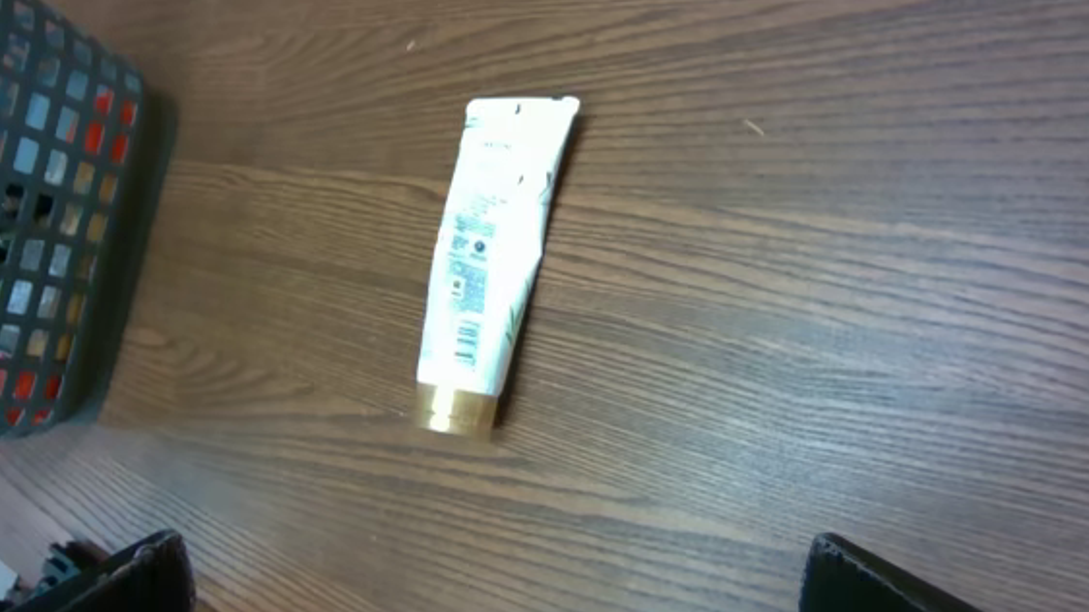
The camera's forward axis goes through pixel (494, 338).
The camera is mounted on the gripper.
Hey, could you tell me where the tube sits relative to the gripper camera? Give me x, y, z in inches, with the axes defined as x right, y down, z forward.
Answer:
(0.0, -2.6, 14.6)
